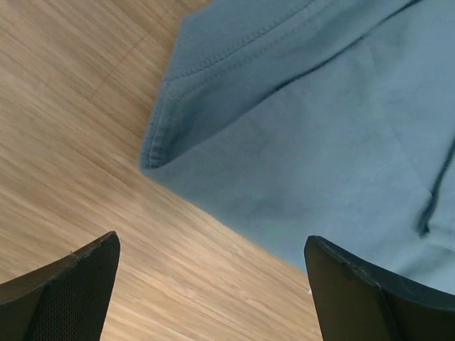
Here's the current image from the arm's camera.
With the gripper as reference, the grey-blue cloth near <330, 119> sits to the right.
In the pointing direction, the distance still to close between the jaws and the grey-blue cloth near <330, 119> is 2.3 in.
